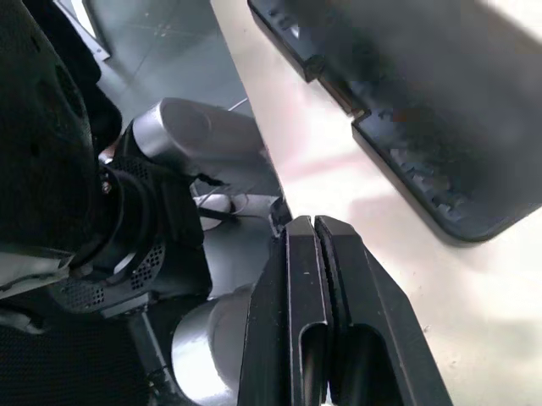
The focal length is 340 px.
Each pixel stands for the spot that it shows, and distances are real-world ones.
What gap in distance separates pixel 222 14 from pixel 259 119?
97 millimetres

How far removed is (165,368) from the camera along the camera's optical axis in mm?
274

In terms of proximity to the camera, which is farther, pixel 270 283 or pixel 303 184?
pixel 303 184

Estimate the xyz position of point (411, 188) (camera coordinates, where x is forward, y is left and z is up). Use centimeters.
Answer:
(15.2, -6.6, 0.7)

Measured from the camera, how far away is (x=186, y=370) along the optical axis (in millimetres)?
267

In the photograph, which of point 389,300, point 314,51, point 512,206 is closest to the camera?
point 389,300

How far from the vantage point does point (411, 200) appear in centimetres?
15.4

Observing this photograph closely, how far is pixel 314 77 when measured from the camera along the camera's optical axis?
0.192 metres

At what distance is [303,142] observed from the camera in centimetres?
18.4

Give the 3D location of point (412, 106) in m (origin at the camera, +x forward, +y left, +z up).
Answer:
(0.163, -0.072, 0.047)

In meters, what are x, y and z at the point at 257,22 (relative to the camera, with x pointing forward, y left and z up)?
(0.223, 0.007, 0.122)

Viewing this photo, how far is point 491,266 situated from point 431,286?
0.025 m

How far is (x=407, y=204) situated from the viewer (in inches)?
6.06

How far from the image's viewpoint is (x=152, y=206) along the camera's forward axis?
0.283 meters

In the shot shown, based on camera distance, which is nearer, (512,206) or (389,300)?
(389,300)

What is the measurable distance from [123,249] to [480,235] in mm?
229

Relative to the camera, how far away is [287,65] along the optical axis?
20.4 centimetres

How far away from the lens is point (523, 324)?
126mm

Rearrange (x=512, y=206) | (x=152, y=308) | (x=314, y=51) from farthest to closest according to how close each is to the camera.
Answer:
(x=152, y=308) > (x=314, y=51) > (x=512, y=206)

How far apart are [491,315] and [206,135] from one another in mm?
324

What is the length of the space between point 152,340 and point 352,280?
25.8 centimetres

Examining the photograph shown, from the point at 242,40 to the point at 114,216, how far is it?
6.05 inches
